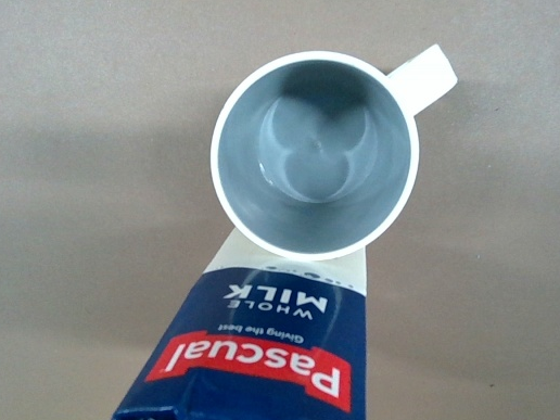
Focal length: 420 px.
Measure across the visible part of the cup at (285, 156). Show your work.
True size ≈ 8.0 cm
Edges: (210, 161), (417, 150)
Size in the image = √((417 − 210)² + (161 − 150)²) = 207 px
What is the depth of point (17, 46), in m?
0.249
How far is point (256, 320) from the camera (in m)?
0.118
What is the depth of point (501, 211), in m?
0.255
